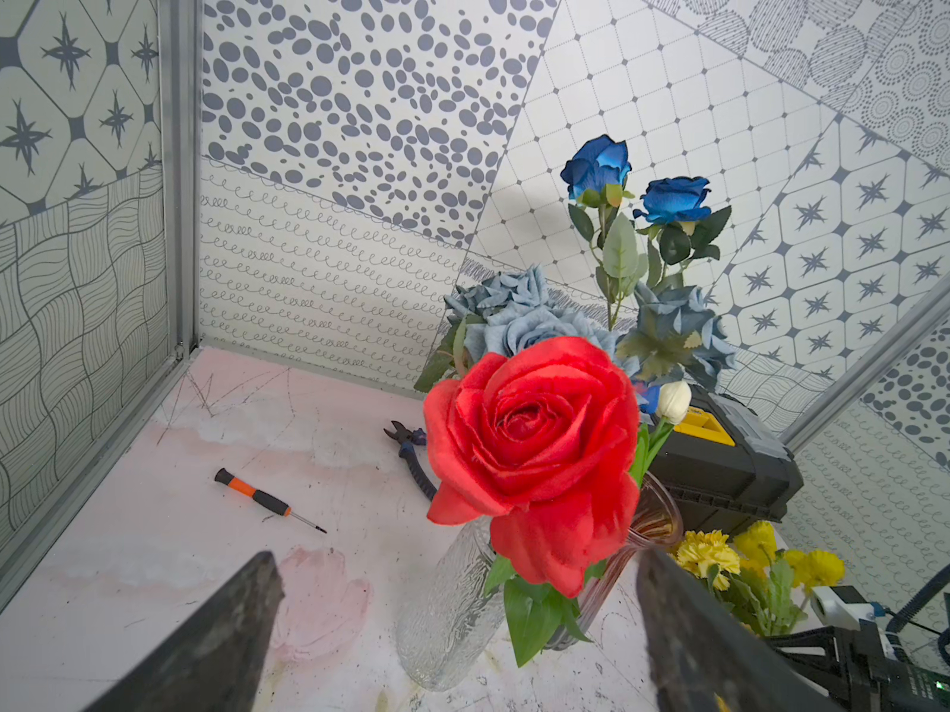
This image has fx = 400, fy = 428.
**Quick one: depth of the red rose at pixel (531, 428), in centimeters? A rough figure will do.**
The red rose at pixel (531, 428) sits about 14 centimeters away.

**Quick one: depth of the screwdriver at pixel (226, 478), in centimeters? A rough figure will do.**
The screwdriver at pixel (226, 478) sits about 47 centimeters away.

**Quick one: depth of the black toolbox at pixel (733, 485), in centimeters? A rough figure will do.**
The black toolbox at pixel (733, 485) sits about 61 centimeters away.

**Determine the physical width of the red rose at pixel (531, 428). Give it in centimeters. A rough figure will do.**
Around 7 centimeters across.

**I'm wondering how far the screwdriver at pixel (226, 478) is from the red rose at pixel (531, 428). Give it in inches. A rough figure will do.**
approx 18 inches

